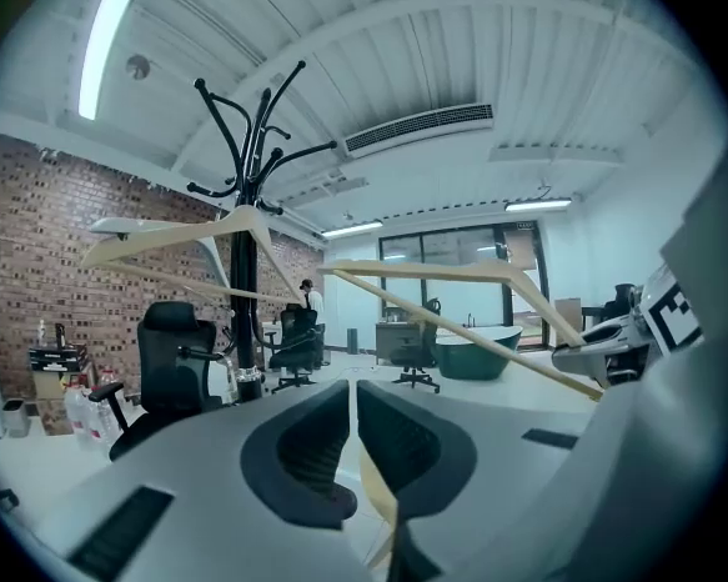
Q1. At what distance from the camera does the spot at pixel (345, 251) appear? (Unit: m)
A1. around 6.229 m

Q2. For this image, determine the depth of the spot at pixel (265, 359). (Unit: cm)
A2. around 389.2 cm

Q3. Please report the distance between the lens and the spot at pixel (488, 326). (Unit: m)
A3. around 4.659 m

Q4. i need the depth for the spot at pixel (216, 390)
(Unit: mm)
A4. around 2035 mm

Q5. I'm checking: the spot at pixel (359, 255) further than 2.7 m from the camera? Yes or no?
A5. yes

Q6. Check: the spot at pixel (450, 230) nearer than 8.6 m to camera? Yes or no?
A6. yes

